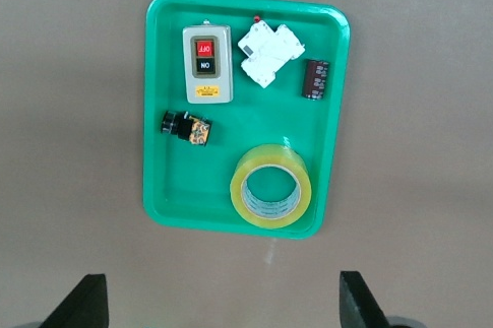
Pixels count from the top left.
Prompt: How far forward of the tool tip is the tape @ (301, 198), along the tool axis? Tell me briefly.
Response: Roughly 373 mm ahead of the tips.

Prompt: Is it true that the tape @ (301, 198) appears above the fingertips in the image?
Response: Yes.

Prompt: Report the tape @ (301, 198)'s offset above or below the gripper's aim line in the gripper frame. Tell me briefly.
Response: Shift 63 mm down.

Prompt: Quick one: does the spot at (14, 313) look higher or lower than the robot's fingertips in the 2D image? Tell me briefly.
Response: The spot at (14, 313) is lower in the 2D image.

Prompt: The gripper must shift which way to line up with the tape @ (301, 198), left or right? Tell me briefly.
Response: My answer: right.

